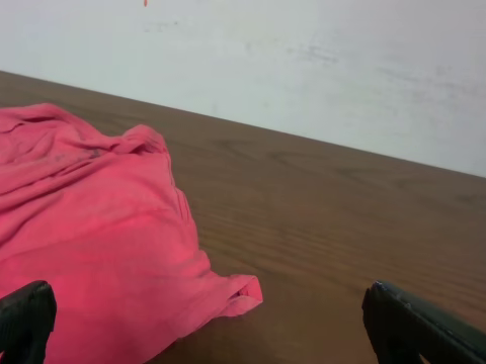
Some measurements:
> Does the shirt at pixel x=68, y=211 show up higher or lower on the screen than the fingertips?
higher
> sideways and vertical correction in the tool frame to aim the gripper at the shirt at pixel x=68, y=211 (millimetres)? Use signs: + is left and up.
(148, -103)
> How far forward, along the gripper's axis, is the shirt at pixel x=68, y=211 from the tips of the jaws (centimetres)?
21.9
